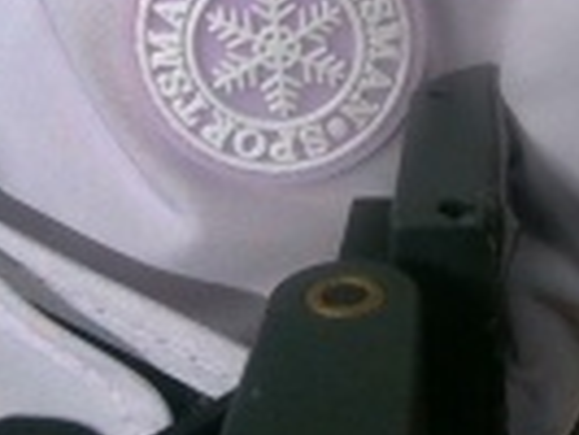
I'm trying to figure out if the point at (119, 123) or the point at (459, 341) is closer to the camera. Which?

The point at (459, 341).

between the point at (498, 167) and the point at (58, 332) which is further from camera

The point at (58, 332).

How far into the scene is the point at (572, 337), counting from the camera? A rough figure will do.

0.10 m.

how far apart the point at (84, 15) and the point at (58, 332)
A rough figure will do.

0.03 m.

